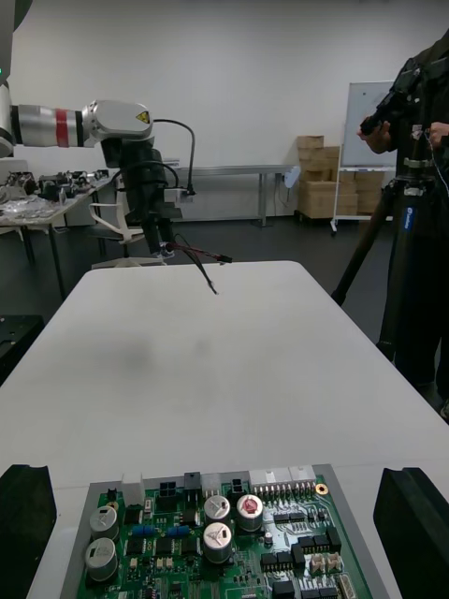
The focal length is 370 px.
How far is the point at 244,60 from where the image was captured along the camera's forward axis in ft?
14.425

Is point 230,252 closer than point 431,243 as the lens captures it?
No

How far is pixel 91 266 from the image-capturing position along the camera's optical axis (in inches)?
144.70

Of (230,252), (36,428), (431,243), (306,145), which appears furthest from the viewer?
(306,145)

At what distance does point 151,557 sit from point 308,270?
134.92 inches

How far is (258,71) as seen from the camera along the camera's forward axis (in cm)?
446.0

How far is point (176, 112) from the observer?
4543mm

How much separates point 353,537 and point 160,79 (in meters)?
5.078

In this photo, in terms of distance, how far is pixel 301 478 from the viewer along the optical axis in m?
0.272

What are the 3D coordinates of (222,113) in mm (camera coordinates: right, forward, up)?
(36, 4601, 2351)

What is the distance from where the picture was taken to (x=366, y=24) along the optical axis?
14.405ft

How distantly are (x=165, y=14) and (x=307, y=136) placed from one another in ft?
7.207

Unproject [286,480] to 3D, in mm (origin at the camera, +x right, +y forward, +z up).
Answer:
(50, 272, -134)

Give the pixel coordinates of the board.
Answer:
[215,552]

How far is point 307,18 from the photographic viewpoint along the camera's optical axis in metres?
4.304

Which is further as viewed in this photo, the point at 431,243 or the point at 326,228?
the point at 326,228

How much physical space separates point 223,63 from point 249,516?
16.794ft

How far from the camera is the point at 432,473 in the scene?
45.3cm
